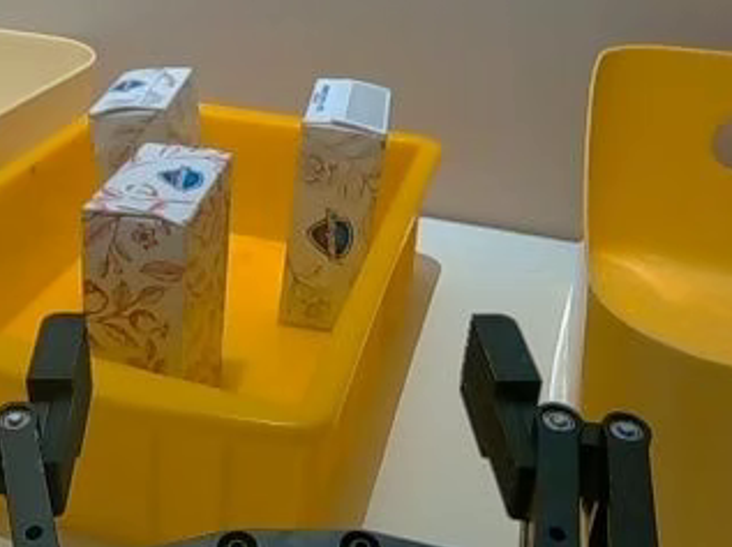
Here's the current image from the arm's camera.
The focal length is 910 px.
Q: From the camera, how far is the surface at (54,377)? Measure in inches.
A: 6.1
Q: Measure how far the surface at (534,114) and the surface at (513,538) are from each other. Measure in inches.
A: 9.9
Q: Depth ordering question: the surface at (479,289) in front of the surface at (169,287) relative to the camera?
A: No
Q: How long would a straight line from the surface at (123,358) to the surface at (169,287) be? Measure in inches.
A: 1.4
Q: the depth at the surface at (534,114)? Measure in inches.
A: 19.9
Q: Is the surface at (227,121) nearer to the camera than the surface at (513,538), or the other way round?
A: surface at (513,538)
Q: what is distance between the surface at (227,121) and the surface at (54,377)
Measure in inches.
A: 12.8
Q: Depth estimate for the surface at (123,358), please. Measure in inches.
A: 12.1
